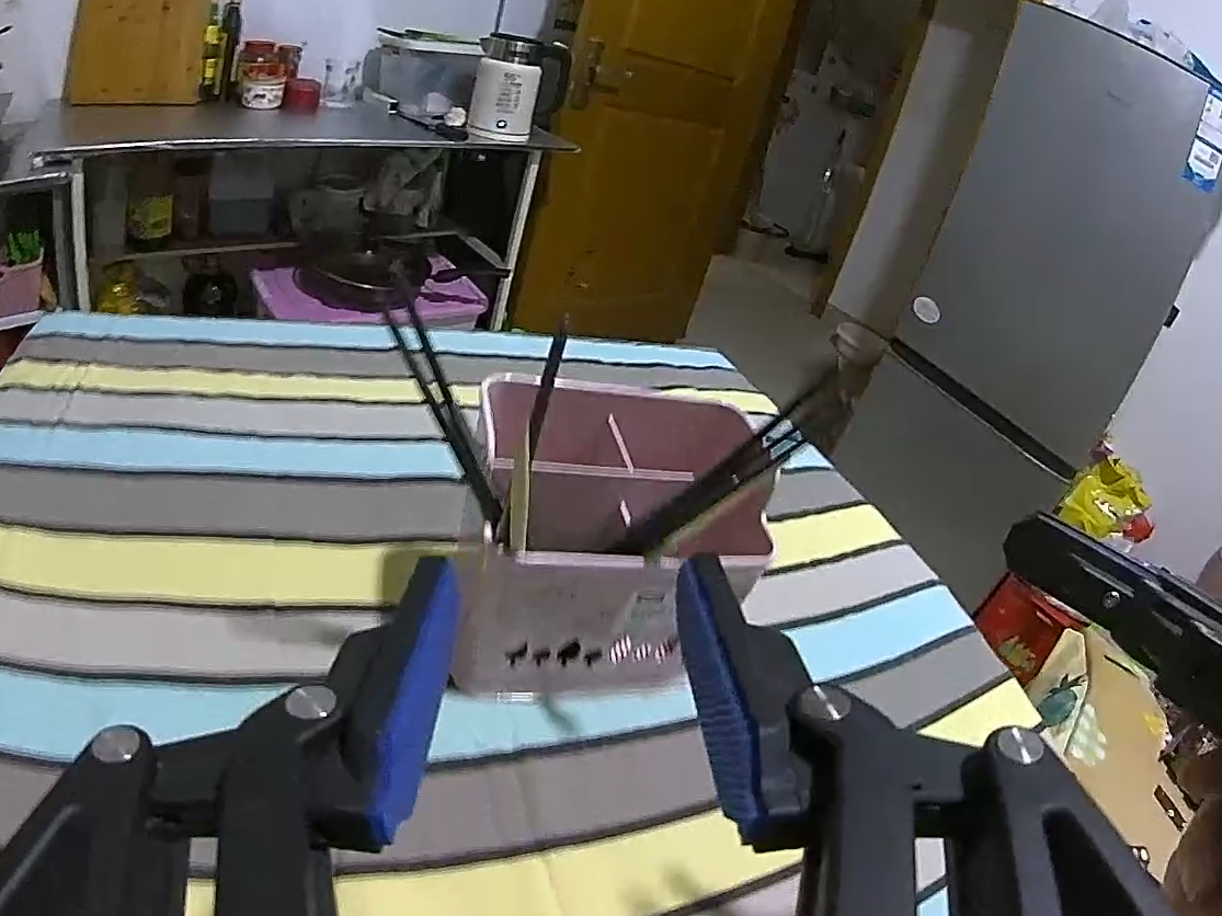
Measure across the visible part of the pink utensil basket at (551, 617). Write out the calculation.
True span ≈ 16.5 cm
Edges: (609, 690), (618, 387)
Span in pixels = √((618 - 609)² + (690 - 387)²) = 303 px
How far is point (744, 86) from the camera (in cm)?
189.1
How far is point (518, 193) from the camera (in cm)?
154.9
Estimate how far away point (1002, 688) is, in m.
0.39
